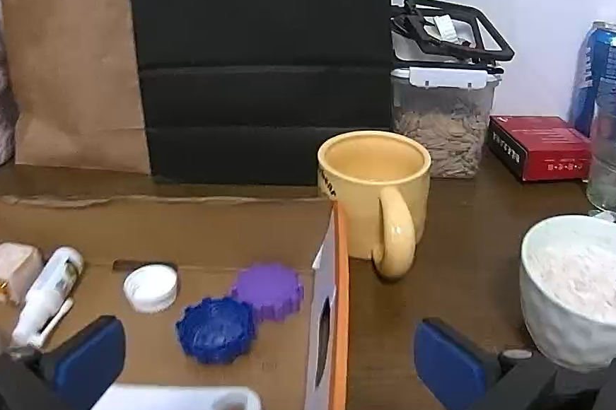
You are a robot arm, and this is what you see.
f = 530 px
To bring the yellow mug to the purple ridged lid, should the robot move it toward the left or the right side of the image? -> left
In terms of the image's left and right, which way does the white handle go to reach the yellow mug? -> right
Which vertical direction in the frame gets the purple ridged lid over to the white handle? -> down
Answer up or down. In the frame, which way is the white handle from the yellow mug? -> down
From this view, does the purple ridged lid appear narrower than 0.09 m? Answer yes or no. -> yes
